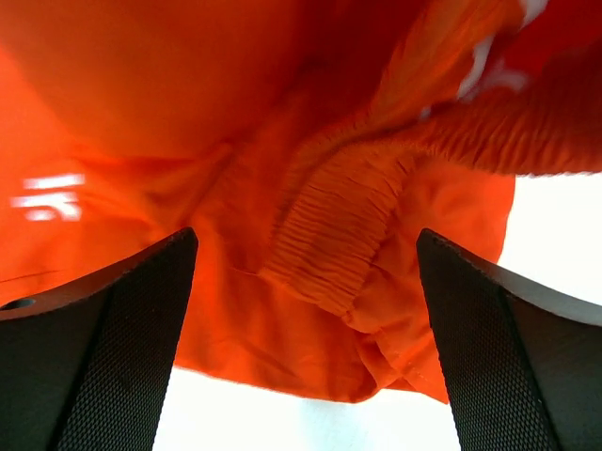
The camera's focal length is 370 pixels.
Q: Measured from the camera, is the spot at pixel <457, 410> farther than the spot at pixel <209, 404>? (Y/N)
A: N
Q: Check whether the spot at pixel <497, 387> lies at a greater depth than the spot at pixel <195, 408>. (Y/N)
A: N
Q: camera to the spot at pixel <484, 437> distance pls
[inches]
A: Depth: 3.3 inches.
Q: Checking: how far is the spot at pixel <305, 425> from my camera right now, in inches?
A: Close to 8.5 inches.
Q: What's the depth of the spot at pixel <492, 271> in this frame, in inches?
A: The depth is 3.5 inches.
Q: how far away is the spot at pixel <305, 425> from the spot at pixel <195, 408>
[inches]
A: Around 2.7 inches, point to point.
